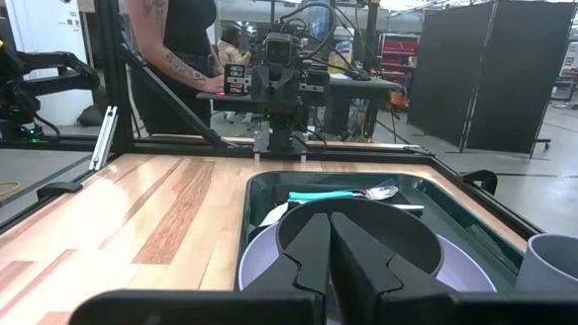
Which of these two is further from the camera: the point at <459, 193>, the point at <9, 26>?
the point at <9, 26>

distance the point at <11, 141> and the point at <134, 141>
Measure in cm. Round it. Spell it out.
twenty-seven centimetres

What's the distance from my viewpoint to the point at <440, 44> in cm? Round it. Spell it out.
four hundred ten centimetres

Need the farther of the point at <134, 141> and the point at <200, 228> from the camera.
the point at <134, 141>

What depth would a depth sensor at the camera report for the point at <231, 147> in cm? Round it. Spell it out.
seventy-six centimetres

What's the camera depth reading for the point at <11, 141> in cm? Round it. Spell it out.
seventy-four centimetres

